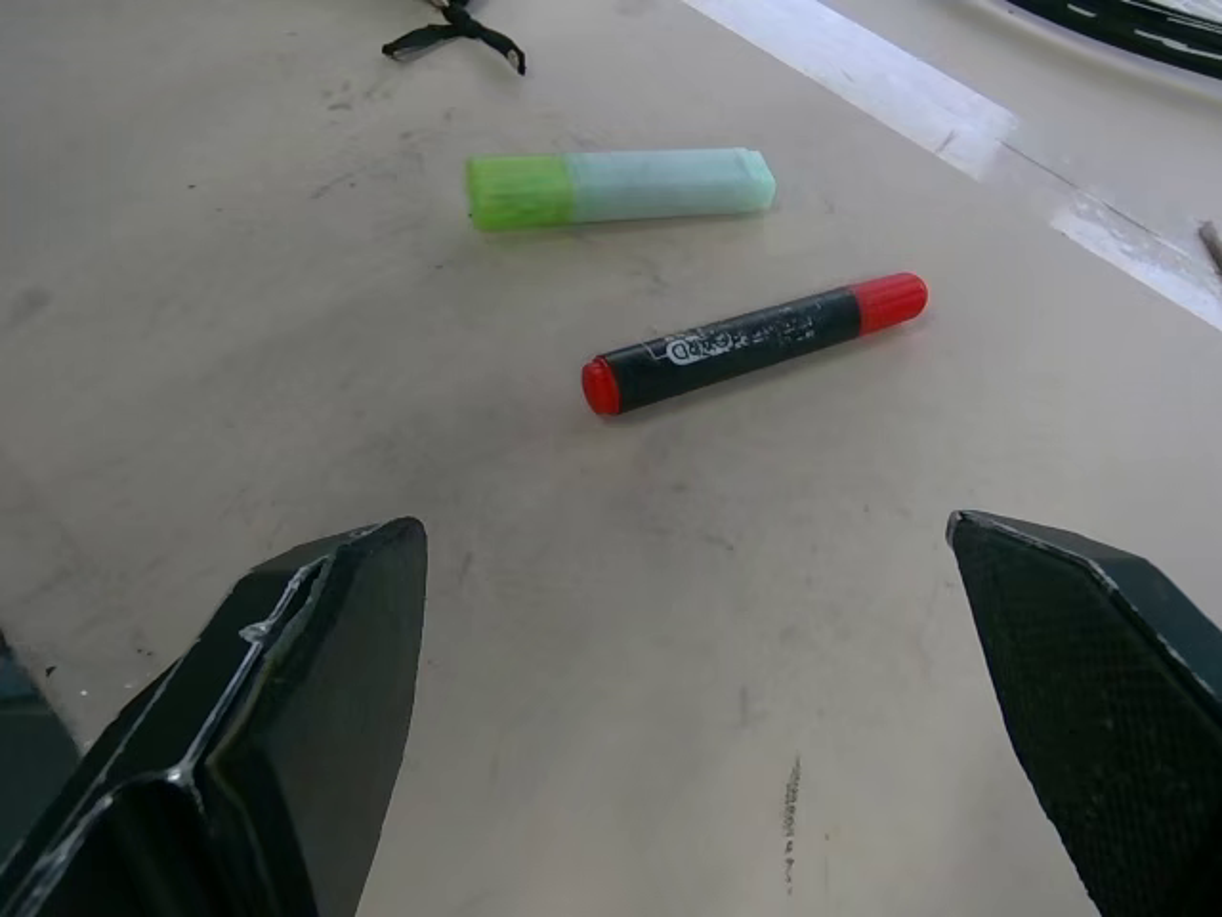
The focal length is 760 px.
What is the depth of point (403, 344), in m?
0.207
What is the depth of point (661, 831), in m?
0.151
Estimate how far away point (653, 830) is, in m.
0.151
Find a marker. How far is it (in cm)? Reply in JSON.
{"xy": [755, 342], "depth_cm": 20.6}
